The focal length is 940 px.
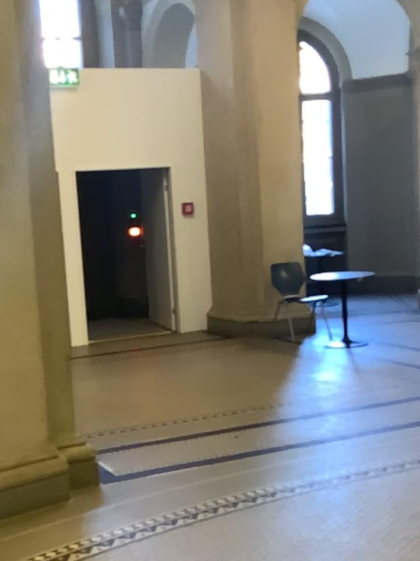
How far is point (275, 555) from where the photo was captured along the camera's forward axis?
4029 mm

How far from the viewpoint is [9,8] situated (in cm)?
469

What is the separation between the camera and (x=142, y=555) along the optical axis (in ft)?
13.5

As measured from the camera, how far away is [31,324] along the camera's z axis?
4.92m
